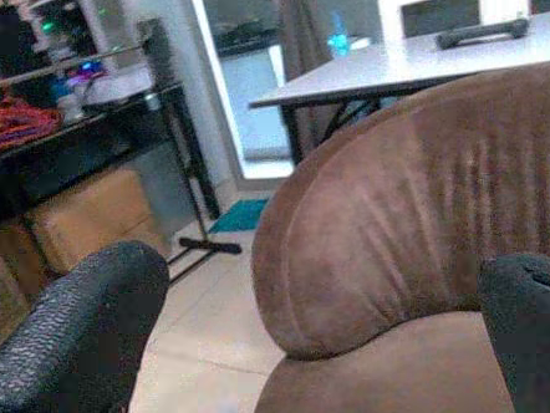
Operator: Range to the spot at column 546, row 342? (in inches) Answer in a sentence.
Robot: Seen from the camera, the spot at column 546, row 342 lies at a depth of 2.9 inches.
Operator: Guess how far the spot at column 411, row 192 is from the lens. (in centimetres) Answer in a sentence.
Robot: The spot at column 411, row 192 sits 81.8 centimetres from the camera.
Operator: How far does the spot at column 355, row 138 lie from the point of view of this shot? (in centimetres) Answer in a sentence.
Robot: The spot at column 355, row 138 is at a depth of 85.5 centimetres.
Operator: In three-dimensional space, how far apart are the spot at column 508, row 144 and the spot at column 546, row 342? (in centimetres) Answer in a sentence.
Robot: The spot at column 546, row 342 lies at a distance from the spot at column 508, row 144 of about 77.2 centimetres.
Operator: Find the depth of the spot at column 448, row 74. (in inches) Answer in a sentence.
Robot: The distance between the lens and the spot at column 448, row 74 is 37.5 inches.
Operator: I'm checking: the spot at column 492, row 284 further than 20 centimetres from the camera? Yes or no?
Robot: No.
